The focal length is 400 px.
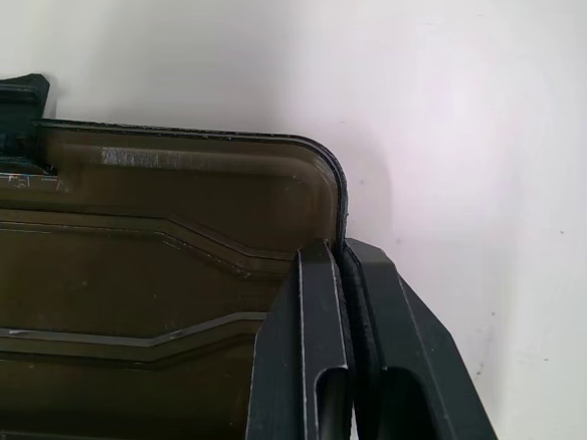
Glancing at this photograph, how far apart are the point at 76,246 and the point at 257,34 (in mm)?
82

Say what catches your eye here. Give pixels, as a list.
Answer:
- lid [133, 289]

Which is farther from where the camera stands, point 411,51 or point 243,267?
point 411,51

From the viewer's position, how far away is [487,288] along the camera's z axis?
0.110 metres

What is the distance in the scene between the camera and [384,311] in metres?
0.066

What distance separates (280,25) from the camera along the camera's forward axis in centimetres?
12.3

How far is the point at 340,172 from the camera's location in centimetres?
10.1

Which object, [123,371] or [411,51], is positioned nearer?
[123,371]

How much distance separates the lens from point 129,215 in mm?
102

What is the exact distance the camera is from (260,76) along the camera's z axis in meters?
0.120

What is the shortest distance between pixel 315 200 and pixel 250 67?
0.160ft

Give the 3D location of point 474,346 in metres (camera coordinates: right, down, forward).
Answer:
(0.049, 0.034, 0.108)

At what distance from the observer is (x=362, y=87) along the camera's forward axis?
12.0 cm

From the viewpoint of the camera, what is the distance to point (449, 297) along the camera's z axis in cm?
10.9

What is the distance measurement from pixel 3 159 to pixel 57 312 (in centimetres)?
4.3

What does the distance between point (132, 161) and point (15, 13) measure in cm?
7.0

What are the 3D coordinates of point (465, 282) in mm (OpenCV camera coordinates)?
(47, 17, 110)
